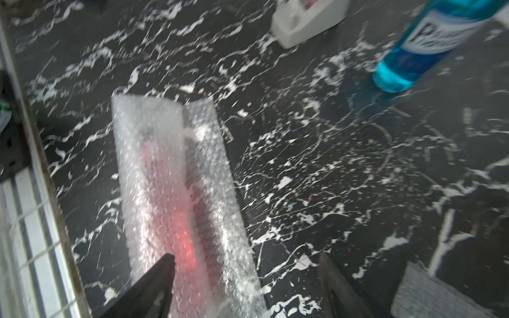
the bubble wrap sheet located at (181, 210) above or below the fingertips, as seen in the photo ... above
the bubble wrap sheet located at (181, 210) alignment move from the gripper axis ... left by 77mm; down by 49mm
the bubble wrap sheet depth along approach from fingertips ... 95mm
